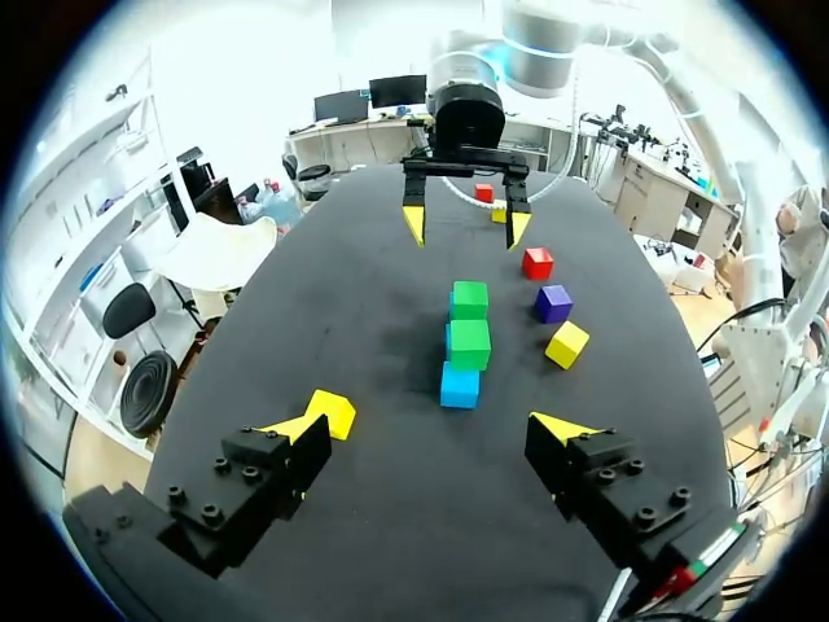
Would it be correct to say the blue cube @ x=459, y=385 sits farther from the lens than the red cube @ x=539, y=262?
No.
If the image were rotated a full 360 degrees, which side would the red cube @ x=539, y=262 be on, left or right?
Right.
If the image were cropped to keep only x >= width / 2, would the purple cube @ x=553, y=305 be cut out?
No.
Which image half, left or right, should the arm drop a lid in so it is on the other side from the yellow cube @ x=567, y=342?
Left.
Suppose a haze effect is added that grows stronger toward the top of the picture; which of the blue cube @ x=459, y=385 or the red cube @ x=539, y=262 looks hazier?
The red cube.
